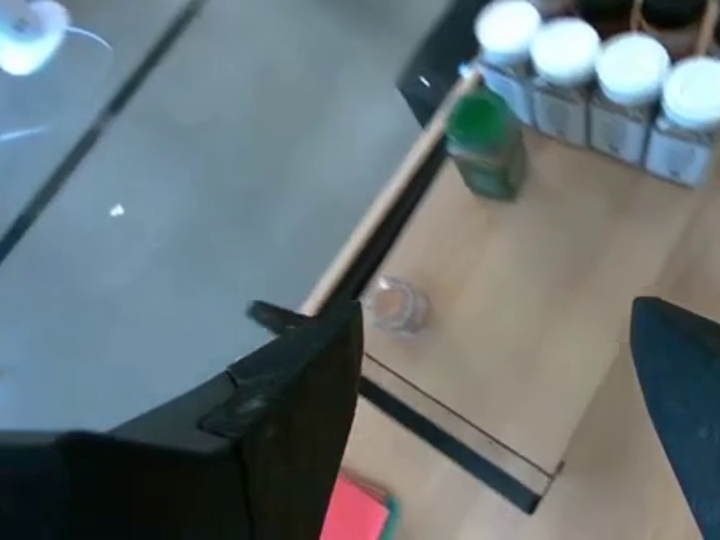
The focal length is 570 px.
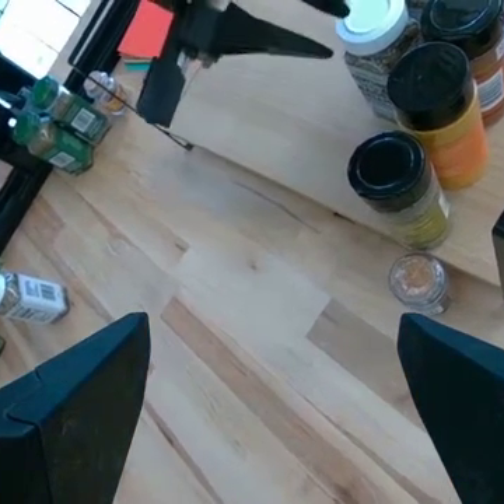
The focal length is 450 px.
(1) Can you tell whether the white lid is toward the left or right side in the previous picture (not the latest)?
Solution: Right
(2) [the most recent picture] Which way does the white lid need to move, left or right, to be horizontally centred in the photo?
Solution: Left
